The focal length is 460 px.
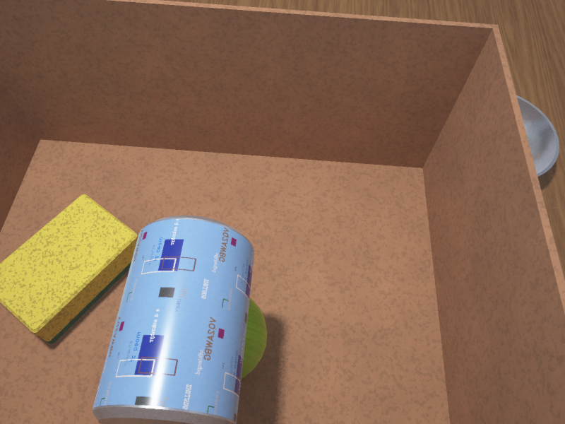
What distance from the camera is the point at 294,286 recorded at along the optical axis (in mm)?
398

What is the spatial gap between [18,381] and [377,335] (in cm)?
28.3

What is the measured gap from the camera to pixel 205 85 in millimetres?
389

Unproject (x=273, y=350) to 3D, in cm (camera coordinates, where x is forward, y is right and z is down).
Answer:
(36.9, -0.7, 11.2)

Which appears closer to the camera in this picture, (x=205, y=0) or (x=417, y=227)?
(x=417, y=227)

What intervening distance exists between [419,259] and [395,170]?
99 mm

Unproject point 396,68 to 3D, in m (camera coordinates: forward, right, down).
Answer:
(0.360, 0.089, -0.112)

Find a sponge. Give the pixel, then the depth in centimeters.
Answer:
[66, 268], 36.3 centimeters

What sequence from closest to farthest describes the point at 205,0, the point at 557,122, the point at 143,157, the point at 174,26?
1. the point at 174,26
2. the point at 143,157
3. the point at 557,122
4. the point at 205,0

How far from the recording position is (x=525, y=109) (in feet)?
1.590

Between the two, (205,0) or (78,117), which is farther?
(205,0)

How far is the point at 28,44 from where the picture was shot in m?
0.364

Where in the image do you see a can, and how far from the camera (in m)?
(179, 326), 0.230 m

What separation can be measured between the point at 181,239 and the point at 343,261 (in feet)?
0.633

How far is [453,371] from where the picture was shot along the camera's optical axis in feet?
1.142

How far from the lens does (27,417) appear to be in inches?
13.34

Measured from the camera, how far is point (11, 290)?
1.156 feet

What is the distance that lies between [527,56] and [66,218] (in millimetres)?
549

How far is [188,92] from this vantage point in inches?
15.63
